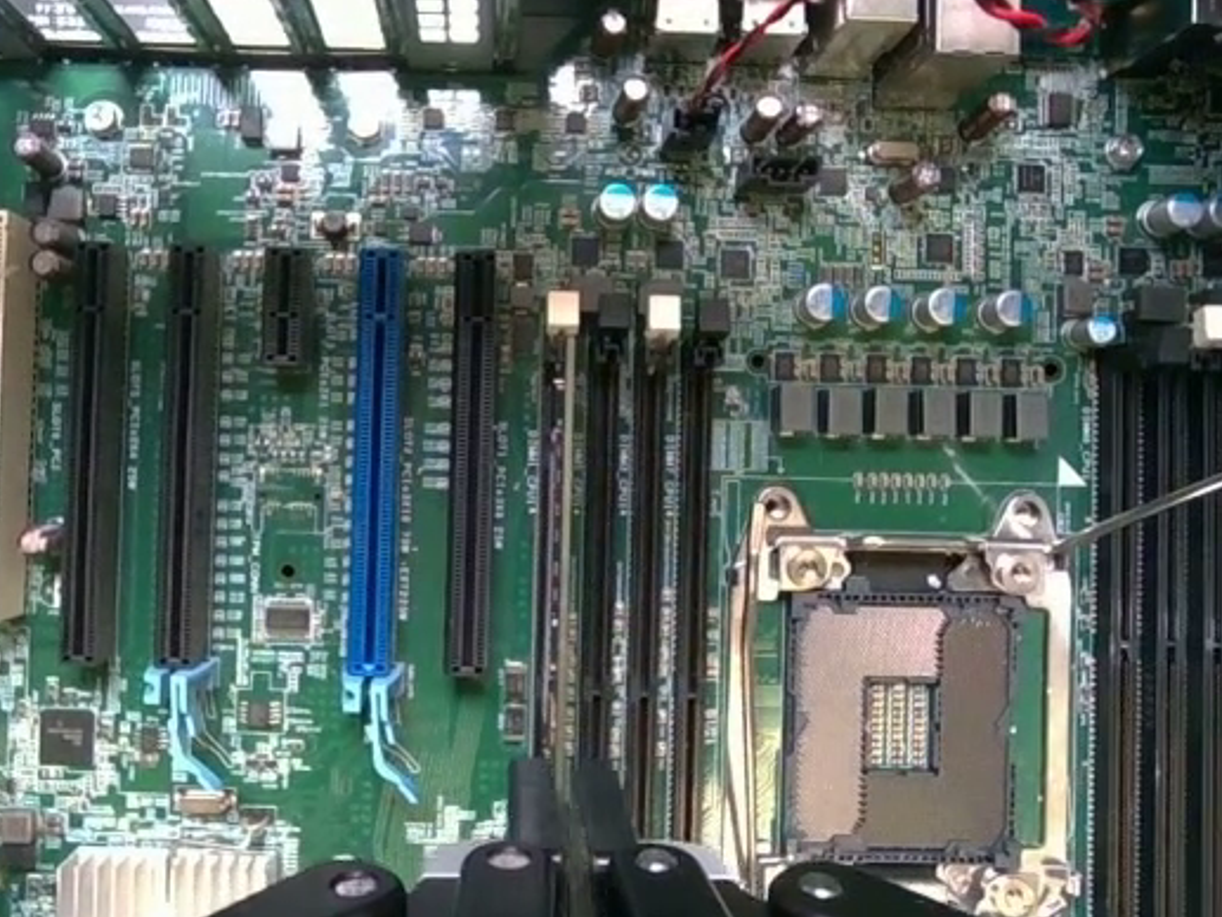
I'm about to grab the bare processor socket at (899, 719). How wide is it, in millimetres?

49 mm

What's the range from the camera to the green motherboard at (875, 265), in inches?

8.2 in

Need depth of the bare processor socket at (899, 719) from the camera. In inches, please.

8.0 in

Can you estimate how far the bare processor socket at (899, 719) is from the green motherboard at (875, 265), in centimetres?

10.1 cm

